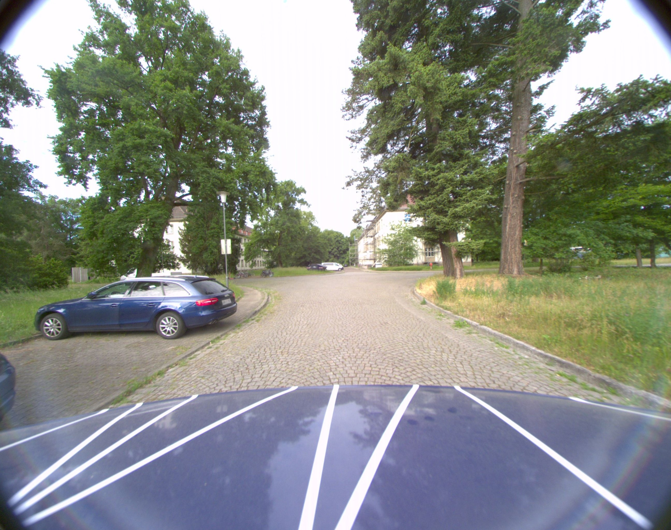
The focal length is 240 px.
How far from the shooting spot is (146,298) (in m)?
5.89

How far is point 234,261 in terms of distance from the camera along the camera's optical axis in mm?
39294

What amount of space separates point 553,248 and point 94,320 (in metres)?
17.1

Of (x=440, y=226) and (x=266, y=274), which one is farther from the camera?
(x=266, y=274)

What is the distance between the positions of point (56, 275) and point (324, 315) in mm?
25156

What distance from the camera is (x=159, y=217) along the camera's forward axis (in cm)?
1730

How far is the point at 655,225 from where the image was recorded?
54.3 feet

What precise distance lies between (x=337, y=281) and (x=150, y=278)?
16.7m

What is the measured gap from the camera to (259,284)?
2246 cm

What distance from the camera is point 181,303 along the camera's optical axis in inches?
216

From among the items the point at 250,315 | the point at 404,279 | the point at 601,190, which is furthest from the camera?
the point at 404,279

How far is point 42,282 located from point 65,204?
67779mm

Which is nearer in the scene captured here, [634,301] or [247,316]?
[634,301]

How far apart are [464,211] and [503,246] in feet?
12.0

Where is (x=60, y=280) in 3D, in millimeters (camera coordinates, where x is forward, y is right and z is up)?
(19338, -22705, -1096)

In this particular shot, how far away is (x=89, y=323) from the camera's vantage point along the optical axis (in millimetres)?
5373

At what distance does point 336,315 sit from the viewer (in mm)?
7842

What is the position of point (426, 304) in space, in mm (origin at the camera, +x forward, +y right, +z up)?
(9018, 3437, -1429)

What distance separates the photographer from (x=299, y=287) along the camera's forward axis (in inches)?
693

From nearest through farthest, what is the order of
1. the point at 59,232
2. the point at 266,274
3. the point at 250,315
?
the point at 250,315 < the point at 266,274 < the point at 59,232

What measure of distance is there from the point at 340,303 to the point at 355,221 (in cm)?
856

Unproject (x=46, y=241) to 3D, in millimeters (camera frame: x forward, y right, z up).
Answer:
(58866, -72629, 6519)

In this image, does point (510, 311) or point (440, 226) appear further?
point (440, 226)
